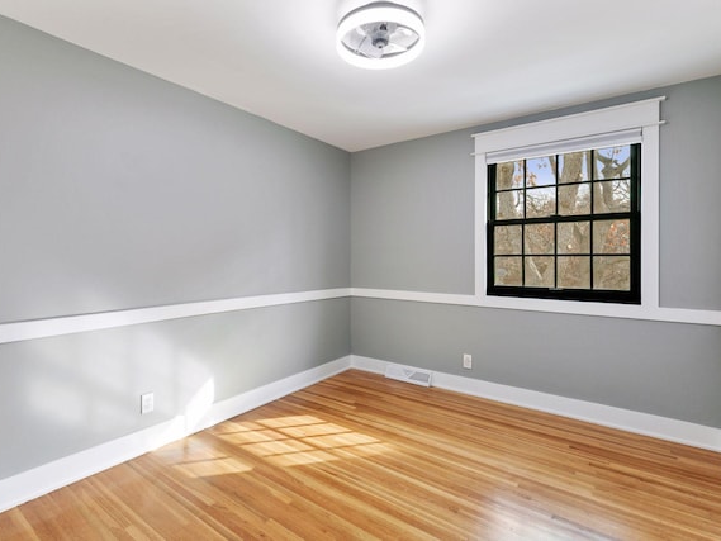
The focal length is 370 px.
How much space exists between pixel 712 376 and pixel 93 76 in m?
4.42

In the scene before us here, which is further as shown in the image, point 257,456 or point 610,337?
point 610,337

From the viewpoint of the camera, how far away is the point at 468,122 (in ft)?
11.1

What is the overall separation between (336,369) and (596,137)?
3199 mm

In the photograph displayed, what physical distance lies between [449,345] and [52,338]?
10.1 ft

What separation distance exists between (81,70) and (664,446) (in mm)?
4430

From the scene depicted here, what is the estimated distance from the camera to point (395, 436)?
2.72 m

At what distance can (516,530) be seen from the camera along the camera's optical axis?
1797 mm

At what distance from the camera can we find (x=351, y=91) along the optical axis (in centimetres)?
275

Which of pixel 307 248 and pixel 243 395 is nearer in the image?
pixel 243 395

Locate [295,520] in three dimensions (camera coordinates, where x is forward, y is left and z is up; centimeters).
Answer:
(183, 32, -124)

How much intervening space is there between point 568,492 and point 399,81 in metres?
2.72

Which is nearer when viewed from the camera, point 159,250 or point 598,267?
point 159,250

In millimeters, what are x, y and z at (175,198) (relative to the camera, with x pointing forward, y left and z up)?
(2587, 1313, 511)

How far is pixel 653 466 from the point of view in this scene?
7.77 ft

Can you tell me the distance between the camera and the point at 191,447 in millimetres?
2507

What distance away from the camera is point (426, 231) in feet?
12.5

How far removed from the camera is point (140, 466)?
226cm

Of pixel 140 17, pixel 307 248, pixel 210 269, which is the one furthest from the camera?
pixel 307 248

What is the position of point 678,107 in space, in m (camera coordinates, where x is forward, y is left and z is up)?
(2.68, -2.20, 1.13)

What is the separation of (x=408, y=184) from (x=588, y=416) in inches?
101

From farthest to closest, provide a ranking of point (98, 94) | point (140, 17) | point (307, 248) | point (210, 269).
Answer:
point (307, 248) → point (210, 269) → point (98, 94) → point (140, 17)

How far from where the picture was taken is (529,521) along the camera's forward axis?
73.3 inches
